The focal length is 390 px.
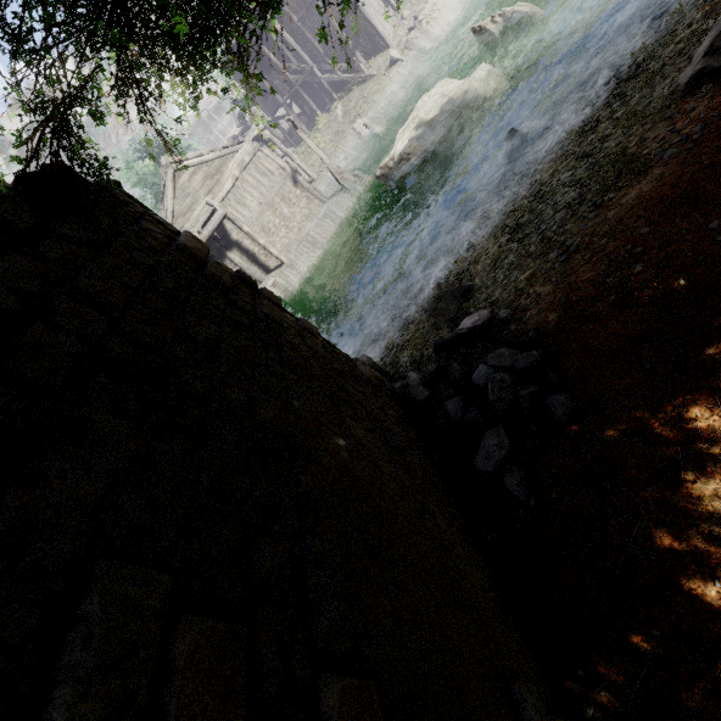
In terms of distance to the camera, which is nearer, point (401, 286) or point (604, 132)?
point (604, 132)

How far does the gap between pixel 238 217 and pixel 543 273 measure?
23.2 metres

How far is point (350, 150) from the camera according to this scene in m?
29.8

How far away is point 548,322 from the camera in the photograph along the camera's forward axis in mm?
6490

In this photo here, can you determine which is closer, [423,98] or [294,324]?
[294,324]

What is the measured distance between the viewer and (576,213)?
776 cm

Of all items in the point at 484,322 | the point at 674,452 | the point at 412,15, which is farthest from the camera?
the point at 412,15

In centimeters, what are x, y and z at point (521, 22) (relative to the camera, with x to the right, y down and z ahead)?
(737, -1550, 1787)

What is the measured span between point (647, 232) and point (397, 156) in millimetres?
15558

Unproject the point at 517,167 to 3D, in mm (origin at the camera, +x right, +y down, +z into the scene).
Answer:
(4848, -6013, 12097)

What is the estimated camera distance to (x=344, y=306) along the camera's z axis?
59.8ft

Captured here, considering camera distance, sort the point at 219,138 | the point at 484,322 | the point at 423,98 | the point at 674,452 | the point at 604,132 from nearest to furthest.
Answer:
the point at 674,452, the point at 484,322, the point at 604,132, the point at 423,98, the point at 219,138

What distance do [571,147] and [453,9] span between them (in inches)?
1017

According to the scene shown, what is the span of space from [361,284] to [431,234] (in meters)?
4.36

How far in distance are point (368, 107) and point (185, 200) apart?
1622 centimetres

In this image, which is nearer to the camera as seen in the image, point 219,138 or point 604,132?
point 604,132

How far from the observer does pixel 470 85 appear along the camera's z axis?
17756 millimetres

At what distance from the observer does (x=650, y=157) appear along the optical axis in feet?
21.9

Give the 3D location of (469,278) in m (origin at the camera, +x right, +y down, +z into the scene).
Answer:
(2.84, -2.17, 10.18)

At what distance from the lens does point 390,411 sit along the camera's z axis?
6382 millimetres

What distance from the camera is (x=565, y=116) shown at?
37.2ft

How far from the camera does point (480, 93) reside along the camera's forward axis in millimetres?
17534

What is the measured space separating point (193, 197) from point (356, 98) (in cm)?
1719
